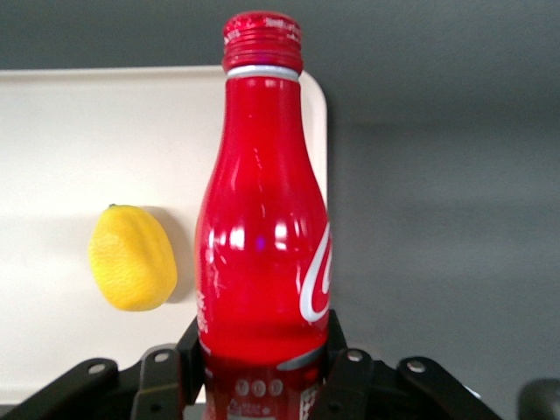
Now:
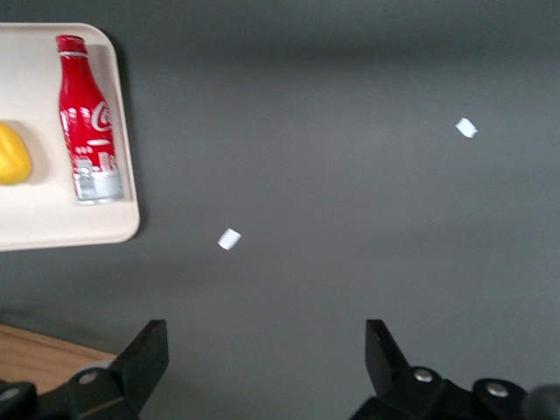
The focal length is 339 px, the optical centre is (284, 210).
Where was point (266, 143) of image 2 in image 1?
[538, 252]
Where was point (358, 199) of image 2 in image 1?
out of view
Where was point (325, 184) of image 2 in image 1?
out of view
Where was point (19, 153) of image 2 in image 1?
[167, 265]
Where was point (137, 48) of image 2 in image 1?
[352, 104]
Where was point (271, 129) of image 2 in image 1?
[548, 232]
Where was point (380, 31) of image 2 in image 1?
out of view
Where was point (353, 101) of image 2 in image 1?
out of view
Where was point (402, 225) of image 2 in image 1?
out of view
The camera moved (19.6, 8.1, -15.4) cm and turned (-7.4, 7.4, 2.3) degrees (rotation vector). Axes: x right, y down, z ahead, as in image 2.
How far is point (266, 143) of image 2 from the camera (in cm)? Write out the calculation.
Same point in image 1: (538, 252)
Lens distortion: small
Without the rotation = (538, 252) rotated by (7.4, -7.4, -2.3) degrees = (475, 198)
Disparity in x = 475 - 266 = 209 px
Pixels from centre = 475 - 284 = 191 px
Depth = (focal length * move right - pixels from centre * move ahead) / disparity = (339 * 19.6 - 191 * (-15.4)) / 209 = (6644.4 - (-2941.4)) / 209 = 9585.8 / 209 = 45.9 cm
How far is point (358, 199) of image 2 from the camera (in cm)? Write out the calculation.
Same point in image 1: out of view, so can't triangulate
Depth by eye: about 49.0 cm
